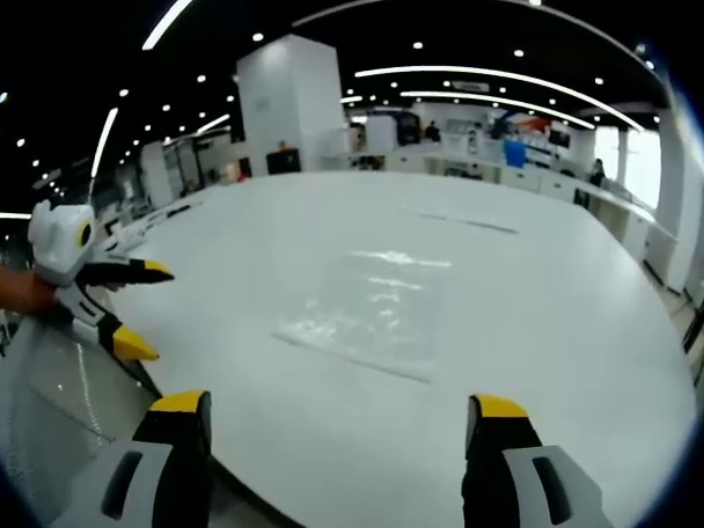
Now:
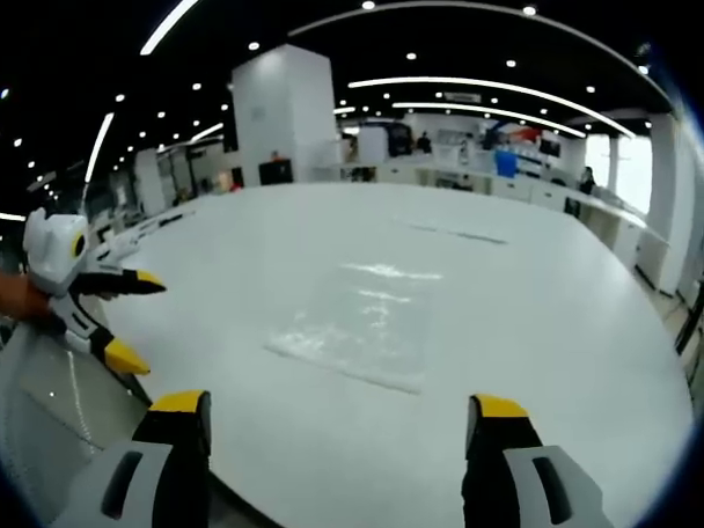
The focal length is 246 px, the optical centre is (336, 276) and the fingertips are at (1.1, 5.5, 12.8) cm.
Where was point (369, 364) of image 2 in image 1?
[379, 352]
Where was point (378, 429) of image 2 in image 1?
[386, 418]
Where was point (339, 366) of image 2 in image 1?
[348, 353]
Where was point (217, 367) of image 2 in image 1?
[224, 356]
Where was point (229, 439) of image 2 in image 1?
[234, 430]
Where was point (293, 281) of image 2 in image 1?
[302, 269]
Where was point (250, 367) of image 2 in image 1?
[259, 356]
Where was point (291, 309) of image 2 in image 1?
[300, 297]
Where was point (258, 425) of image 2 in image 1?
[265, 415]
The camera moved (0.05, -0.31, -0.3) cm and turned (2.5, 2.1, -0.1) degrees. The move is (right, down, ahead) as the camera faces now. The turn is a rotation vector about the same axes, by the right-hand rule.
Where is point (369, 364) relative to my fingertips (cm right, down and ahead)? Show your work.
Same point in image 1: (379, 352)
Lens distortion: small
Corrected for the turn = (379, 352) rotated by (-2.5, -2.1, 0.1) degrees = (370, 364)
Disparity in x = 370 − 369 = 1 px, too small to triangulate
Estimated depth ≈ 22.7 cm
Right of the camera ≈ 3.3 cm
Down from the camera ≈ 8.6 cm
From the fingertips = (right, down, depth) − fingertips = (3.3, 8.6, 22.7) − (1.1, 5.5, 12.8) = (2.2, 3.1, 9.9) cm
Would the fingertips close on that exact spot? no
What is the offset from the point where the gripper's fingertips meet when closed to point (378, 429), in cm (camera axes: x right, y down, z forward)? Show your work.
Same point in image 1: (386, 418)
Lens distortion: too large to triangulate
Estimated depth ≈ 16.7 cm
Right of the camera ≈ 3.4 cm
Down from the camera ≈ 12.2 cm
From the fingertips = (right, down, depth) − fingertips = (3.4, 12.2, 16.7) − (1.1, 5.5, 12.8) = (2.3, 6.7, 3.9) cm
Would the fingertips close on that exact spot? no
